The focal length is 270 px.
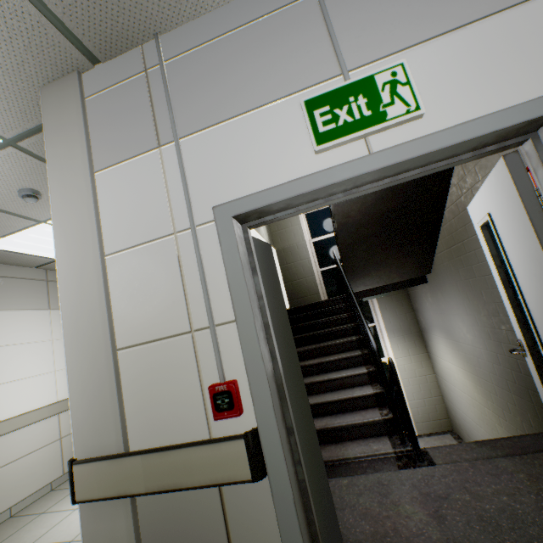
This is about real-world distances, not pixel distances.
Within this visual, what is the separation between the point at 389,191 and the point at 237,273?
118 inches

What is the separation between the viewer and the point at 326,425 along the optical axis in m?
2.96

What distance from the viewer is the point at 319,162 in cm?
125

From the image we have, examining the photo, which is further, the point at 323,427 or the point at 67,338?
the point at 323,427

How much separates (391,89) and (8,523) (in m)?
5.61

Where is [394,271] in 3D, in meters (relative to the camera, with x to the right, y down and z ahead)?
(2.22, 0.01, 4.88)

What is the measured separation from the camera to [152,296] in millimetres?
1363

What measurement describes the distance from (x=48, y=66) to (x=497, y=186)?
104 inches

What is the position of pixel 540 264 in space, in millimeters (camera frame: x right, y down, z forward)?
(1281, -34, 1295)

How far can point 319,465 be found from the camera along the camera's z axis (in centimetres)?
156

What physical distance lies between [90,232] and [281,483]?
1.52m

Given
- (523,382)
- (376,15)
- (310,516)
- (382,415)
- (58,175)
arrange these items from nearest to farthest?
(310,516) < (376,15) < (58,175) < (382,415) < (523,382)

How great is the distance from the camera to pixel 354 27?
51.2 inches

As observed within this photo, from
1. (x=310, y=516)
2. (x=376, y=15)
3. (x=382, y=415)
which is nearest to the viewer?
(x=310, y=516)

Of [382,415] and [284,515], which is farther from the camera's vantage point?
[382,415]

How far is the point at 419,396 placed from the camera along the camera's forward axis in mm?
6453

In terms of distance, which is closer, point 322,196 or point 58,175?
point 322,196

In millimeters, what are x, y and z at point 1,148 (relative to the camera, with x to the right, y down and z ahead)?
(-2055, -939, 2064)

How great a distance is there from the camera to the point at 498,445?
98.2 inches

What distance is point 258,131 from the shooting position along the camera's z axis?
1.34 metres

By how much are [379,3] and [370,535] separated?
124 inches

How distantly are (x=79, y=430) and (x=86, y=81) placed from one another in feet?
6.46

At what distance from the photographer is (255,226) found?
1.45 meters
